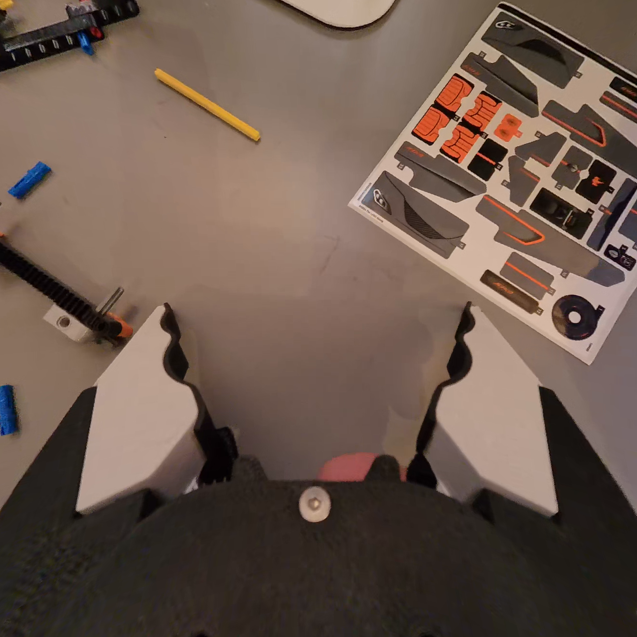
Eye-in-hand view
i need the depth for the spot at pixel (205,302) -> 14.2cm
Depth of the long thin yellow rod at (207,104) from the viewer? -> 15.0cm
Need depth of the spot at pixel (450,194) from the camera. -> 14.9cm
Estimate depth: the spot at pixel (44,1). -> 16.2cm
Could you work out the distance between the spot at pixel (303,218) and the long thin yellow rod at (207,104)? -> 8.4cm
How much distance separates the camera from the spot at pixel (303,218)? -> 14.8cm
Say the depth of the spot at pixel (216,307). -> 14.2cm
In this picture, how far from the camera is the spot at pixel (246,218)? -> 14.8cm
